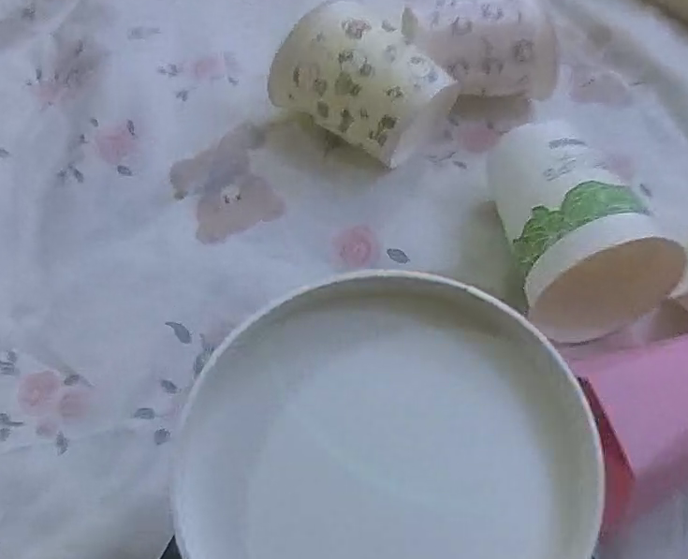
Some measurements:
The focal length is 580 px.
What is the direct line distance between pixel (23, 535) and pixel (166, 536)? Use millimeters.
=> I'd say 62 millimeters.
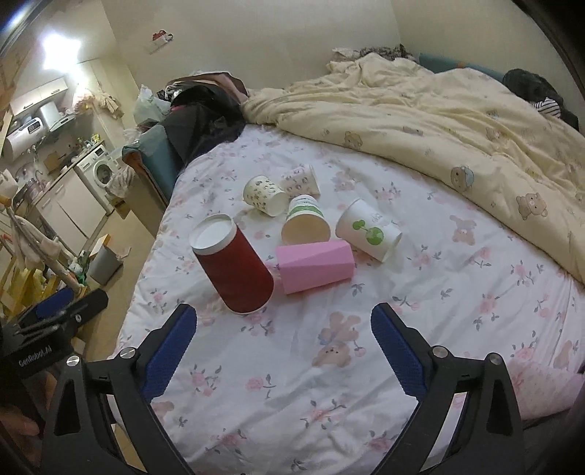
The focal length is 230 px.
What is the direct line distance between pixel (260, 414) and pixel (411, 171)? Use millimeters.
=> I'd say 496 millimeters.
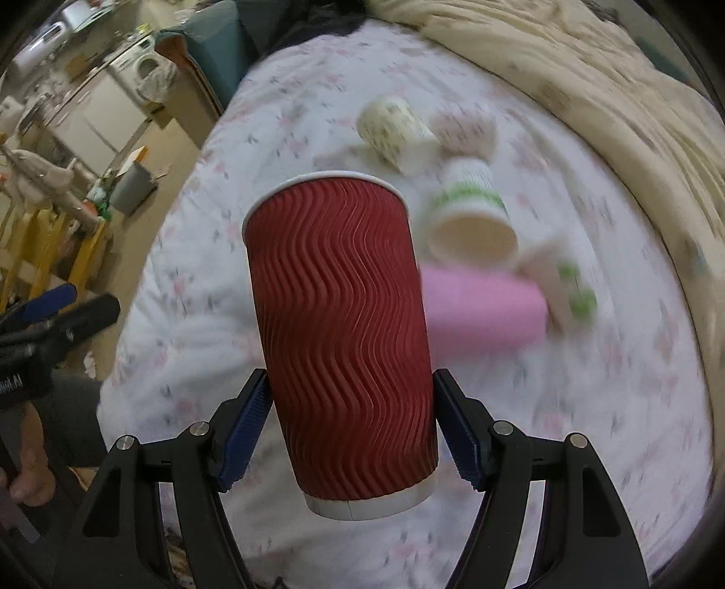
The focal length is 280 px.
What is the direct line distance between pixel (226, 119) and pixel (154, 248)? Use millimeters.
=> I'd say 237 millimeters.
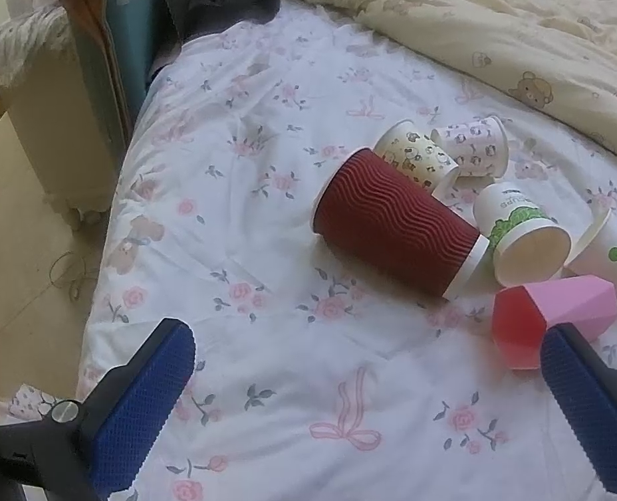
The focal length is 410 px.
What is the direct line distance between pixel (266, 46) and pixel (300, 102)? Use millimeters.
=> I'd say 180 millimeters.
